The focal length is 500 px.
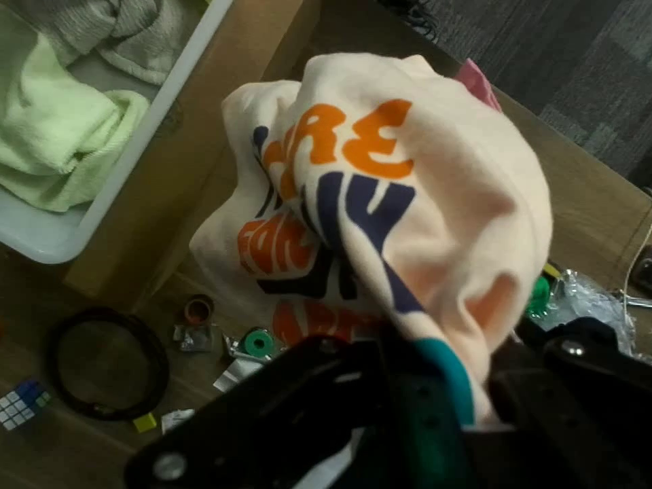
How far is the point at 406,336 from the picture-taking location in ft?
0.37

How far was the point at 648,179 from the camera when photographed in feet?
5.24

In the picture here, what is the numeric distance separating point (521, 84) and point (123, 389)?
137.4cm

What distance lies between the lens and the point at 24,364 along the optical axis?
2.876ft

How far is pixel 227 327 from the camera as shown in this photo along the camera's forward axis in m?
0.88

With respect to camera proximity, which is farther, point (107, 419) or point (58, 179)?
point (107, 419)

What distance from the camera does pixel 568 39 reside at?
1.50 m

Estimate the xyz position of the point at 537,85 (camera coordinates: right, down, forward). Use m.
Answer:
(0.648, -0.487, 1.530)

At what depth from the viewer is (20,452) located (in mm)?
909

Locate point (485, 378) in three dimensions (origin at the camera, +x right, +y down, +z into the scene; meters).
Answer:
(0.036, 0.030, 0.113)

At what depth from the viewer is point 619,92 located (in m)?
1.54

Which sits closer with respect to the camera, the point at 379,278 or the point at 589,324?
the point at 379,278

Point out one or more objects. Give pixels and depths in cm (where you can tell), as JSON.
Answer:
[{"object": "coiled cable", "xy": [107, 363]}, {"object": "puzzle cube", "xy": [20, 405], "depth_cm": 84.7}, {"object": "pale green towel", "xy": [40, 129], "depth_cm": 48.6}, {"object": "grey towel", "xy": [148, 41], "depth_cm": 51.3}]

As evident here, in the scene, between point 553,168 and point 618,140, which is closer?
point 553,168

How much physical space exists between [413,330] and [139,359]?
34.22 inches

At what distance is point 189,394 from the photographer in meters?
0.90

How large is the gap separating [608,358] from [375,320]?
56 mm

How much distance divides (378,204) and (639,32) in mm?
1785
